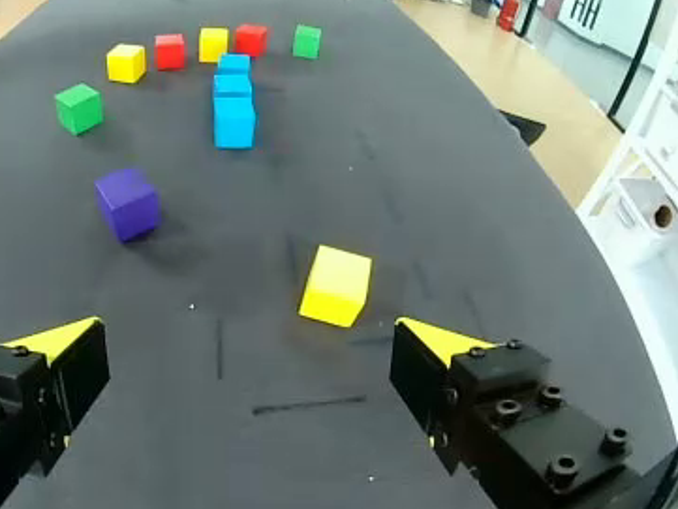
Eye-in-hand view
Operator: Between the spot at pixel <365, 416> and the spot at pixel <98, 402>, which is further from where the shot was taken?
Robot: the spot at pixel <365, 416>
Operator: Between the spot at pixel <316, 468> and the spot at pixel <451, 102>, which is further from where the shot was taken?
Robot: the spot at pixel <451, 102>
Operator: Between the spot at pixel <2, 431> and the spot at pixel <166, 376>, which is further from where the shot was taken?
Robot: the spot at pixel <166, 376>
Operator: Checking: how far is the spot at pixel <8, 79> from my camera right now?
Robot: about 28.9 cm
